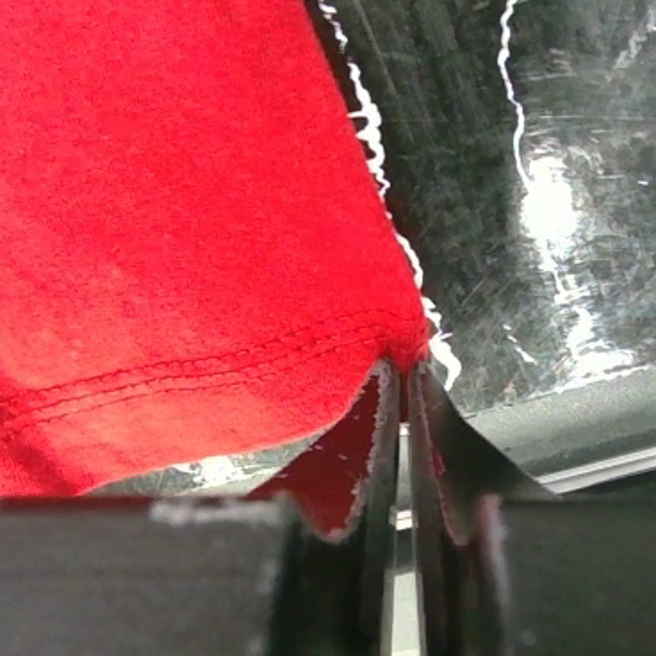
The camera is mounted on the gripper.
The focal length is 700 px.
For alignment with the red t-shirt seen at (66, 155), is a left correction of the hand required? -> Yep.
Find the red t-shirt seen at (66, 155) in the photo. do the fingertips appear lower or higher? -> Lower.
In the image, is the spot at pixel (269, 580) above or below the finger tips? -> Below.
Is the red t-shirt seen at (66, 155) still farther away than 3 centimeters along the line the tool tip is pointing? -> Nope.
